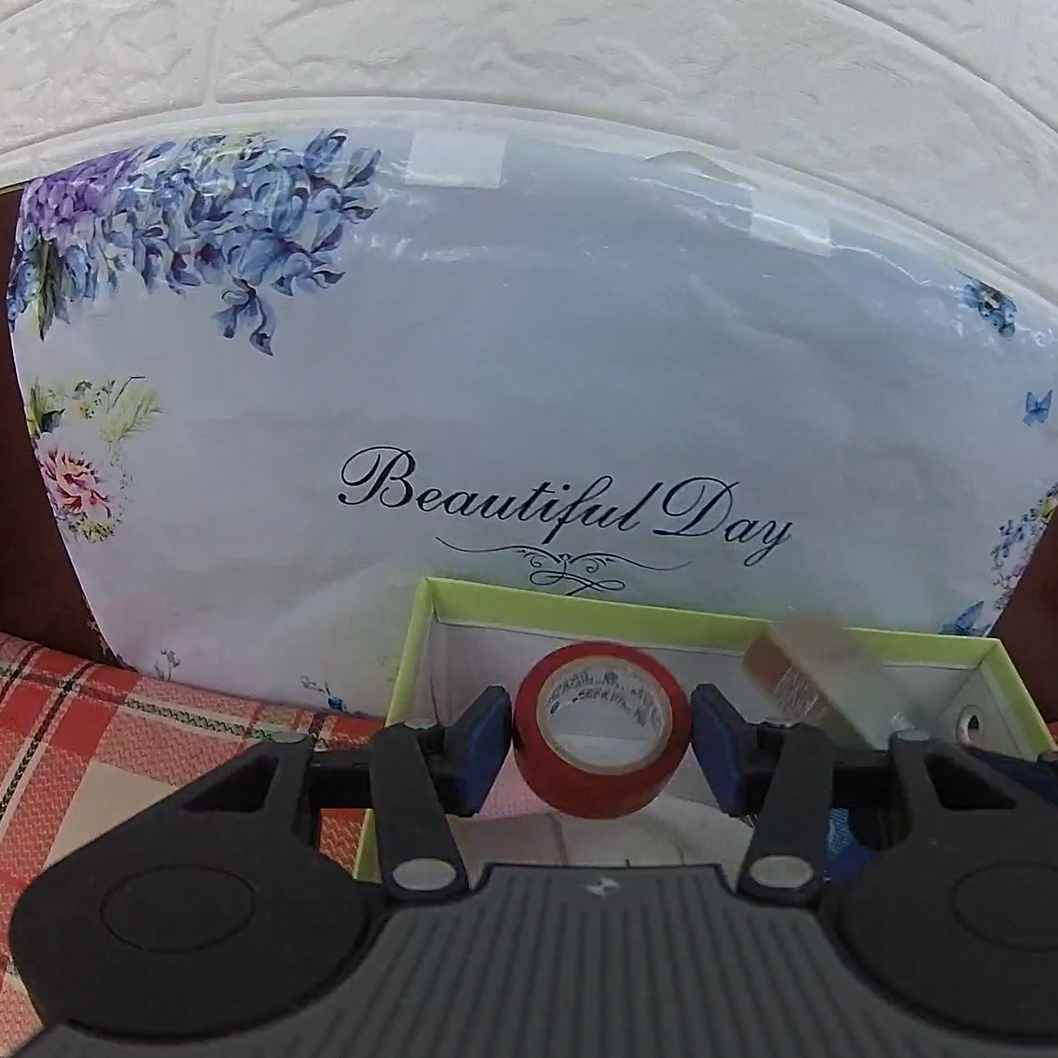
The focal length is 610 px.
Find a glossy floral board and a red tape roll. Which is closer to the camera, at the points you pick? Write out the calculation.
Glossy floral board: pixel (317, 369), depth ~ 17.8 cm
Red tape roll: pixel (602, 773), depth ~ 12.9 cm
Compare the depths: 12.9 < 17.8
Answer: red tape roll
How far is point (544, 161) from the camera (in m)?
0.154
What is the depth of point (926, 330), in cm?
18.8
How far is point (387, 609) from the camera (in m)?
0.240
